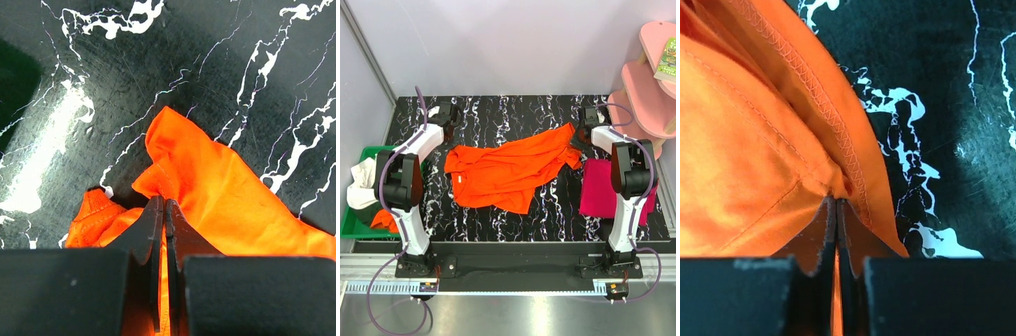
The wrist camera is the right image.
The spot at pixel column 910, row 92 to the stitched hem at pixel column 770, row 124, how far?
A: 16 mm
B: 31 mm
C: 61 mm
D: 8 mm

C

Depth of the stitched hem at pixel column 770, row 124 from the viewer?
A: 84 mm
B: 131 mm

B

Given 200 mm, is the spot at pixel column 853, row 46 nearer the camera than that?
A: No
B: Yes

B

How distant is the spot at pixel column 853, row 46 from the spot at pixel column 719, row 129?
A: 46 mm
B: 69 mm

B

